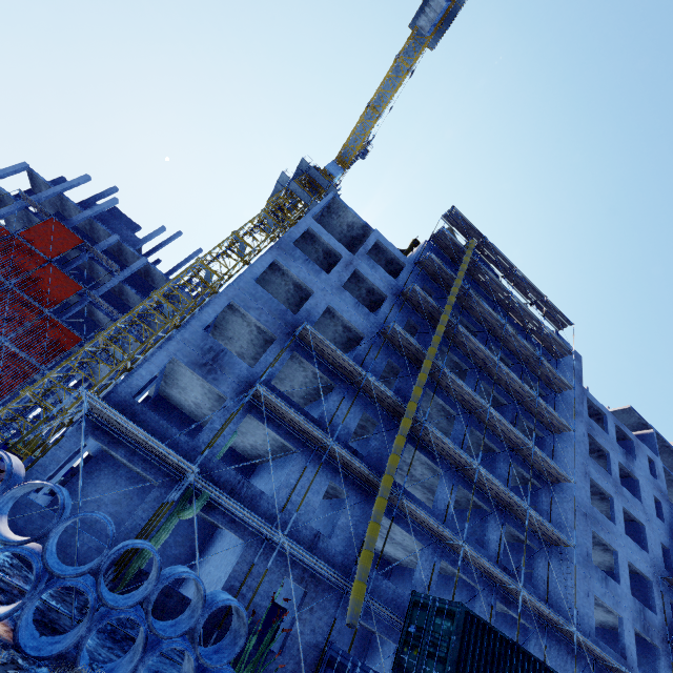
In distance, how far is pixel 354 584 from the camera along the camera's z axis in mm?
11164

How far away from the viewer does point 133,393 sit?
12938mm

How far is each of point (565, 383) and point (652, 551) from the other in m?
14.3

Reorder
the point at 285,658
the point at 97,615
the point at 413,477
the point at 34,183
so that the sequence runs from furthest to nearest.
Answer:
1. the point at 34,183
2. the point at 413,477
3. the point at 285,658
4. the point at 97,615

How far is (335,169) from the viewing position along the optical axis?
45.2 meters

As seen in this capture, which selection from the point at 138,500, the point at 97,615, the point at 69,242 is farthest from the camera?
the point at 69,242

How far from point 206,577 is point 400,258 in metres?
22.1

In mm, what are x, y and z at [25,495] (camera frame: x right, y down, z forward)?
(-9602, 4923, 10398)

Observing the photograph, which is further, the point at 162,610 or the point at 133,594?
the point at 162,610

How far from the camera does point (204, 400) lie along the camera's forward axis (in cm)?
1769

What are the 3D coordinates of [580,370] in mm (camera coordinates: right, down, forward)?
(23432, 3275, 32250)

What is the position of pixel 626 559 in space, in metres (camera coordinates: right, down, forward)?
(20.61, 15.90, 23.94)

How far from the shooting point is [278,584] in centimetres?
1278

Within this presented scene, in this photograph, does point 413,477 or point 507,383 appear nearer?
point 413,477

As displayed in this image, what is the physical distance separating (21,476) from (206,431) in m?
6.27

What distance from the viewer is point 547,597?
1867 cm

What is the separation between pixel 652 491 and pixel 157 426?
3995 centimetres

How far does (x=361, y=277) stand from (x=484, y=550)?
17.6 m

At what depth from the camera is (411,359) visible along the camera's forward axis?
20734 mm

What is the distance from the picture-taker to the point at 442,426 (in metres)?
23.8

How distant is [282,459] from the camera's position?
18.2m

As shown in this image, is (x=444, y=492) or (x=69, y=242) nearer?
(x=444, y=492)

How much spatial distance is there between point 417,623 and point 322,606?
12.6ft
